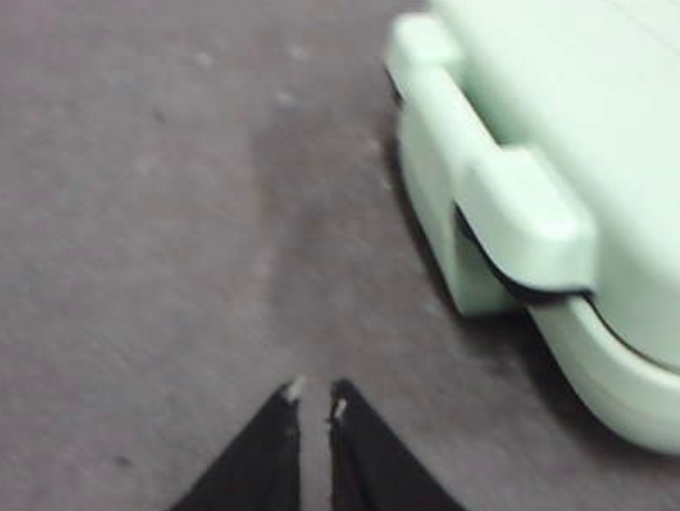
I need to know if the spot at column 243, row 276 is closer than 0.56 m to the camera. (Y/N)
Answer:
Y
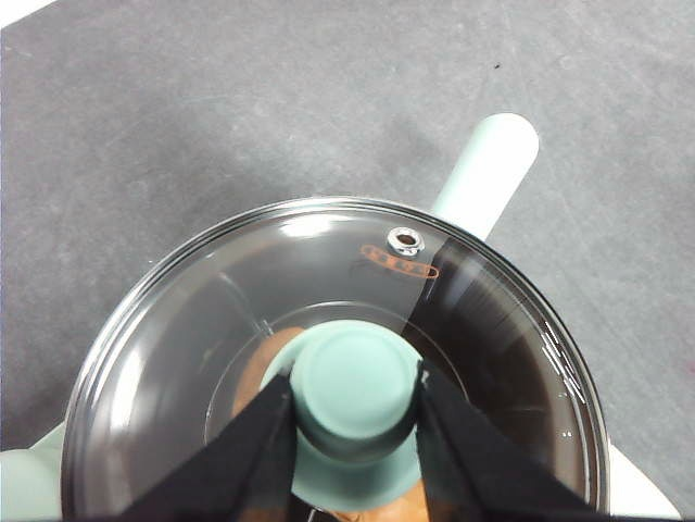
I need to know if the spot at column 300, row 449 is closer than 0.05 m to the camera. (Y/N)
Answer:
N
